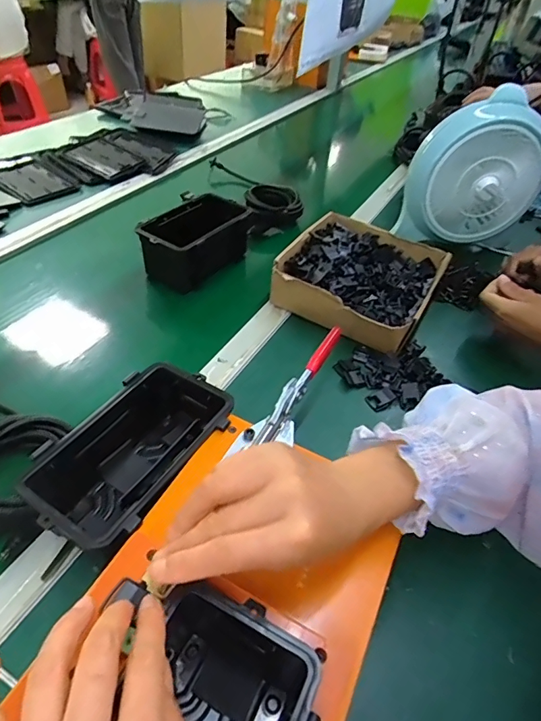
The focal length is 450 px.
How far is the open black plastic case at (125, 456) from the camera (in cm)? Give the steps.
Opposite edges: (192, 374), (57, 533)
Physical size ≈ 19.1 cm
Size in the image = √((192 - 57)² + (533 - 374)²) = 209 px
Distance from the camera = focal length · physical size / size in the image = 450 · 19.1 / 209 = 41.1 cm
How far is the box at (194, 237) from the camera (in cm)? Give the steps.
Opposite edges: (144, 267), (252, 214)
Physical size ≈ 19.0 cm
Size in the image = √((252 - 144)² + (267 - 214)²) = 120 px
Distance from the camera = focal length · physical size / size in the image = 450 · 19.0 / 120 = 71.2 cm
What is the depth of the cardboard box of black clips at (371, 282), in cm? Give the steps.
Opposite edges: (286, 247), (427, 308)
Physical size ≈ 23.3 cm
Size in the image = √((427 - 286)² + (308 - 247)²) = 154 px
Distance from the camera = focal length · physical size / size in the image = 450 · 23.3 / 154 = 68.1 cm
